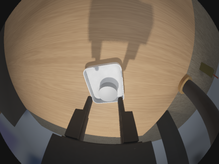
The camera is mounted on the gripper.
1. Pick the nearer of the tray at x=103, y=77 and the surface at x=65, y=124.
The tray at x=103, y=77 is nearer the lens.
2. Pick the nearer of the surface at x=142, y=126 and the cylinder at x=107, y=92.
The cylinder at x=107, y=92 is nearer the lens.
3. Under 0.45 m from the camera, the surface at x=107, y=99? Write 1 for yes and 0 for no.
1
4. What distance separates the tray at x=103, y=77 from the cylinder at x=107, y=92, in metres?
Approximately 0.045 m.
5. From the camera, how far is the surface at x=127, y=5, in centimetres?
The depth is 11.4 cm.
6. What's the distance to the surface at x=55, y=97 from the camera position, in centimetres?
The camera is 27.9 cm from the surface at x=55, y=97.
